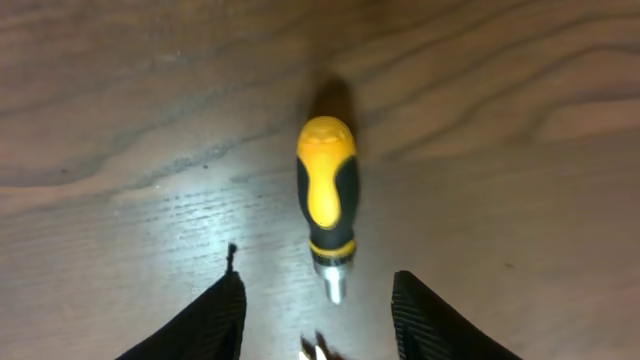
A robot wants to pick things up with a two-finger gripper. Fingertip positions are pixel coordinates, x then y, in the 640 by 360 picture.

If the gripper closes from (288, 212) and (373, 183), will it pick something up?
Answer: Yes

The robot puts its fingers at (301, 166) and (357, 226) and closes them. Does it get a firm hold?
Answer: No

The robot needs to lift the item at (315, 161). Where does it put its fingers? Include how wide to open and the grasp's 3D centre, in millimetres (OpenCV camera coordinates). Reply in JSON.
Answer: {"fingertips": [[283, 219], [371, 216]], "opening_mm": 47, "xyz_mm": [6, 21, 172]}

